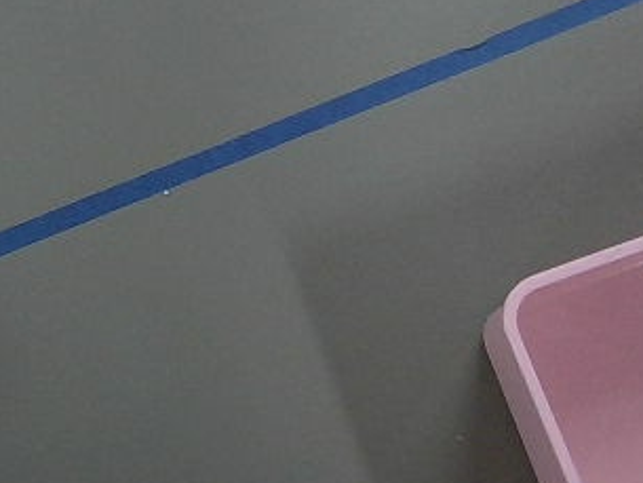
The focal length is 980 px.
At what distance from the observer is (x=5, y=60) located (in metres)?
0.42

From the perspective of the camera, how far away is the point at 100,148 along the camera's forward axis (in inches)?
16.43

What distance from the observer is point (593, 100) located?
421mm

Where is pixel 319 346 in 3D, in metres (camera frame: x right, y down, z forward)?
(-0.001, 0.043, 0.411)

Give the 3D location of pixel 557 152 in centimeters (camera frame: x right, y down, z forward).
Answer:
(10.0, -3.8, 41.9)

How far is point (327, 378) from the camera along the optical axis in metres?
0.41

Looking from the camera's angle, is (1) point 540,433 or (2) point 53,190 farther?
(2) point 53,190

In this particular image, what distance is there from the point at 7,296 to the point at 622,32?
0.29 metres

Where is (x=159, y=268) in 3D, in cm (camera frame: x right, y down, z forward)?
(-6.9, 1.2, 41.3)

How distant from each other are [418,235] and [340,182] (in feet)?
0.13

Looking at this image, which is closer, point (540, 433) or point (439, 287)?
point (540, 433)

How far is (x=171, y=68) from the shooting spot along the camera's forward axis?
0.42 metres

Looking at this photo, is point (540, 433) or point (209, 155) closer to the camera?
point (540, 433)

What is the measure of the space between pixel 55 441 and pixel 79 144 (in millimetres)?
124

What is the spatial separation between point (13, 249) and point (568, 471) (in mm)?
240

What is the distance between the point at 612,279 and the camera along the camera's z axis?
0.41 metres

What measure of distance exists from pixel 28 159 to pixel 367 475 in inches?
7.65

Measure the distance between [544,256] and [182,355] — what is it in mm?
156

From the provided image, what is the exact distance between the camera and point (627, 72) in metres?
0.42

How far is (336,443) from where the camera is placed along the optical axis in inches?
16.03

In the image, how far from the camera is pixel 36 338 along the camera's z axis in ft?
1.34
